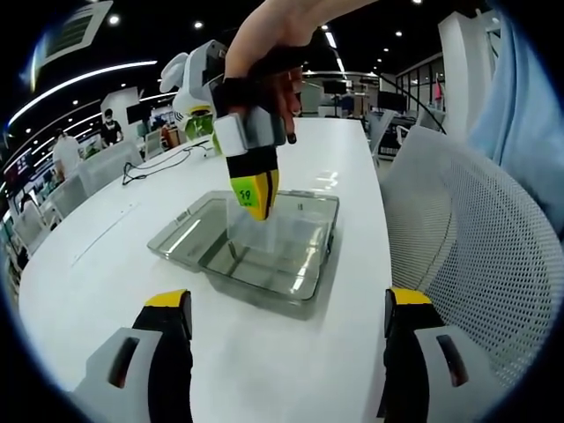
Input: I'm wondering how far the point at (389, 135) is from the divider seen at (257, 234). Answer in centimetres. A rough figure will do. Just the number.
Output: 295
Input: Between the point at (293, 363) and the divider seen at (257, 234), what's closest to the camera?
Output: point at (293, 363)
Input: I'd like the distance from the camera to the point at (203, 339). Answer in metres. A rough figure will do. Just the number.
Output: 0.13
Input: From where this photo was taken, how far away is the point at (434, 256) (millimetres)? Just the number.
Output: 181
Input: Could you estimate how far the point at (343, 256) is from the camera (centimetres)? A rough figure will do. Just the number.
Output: 22
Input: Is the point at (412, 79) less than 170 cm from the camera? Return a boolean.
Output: False
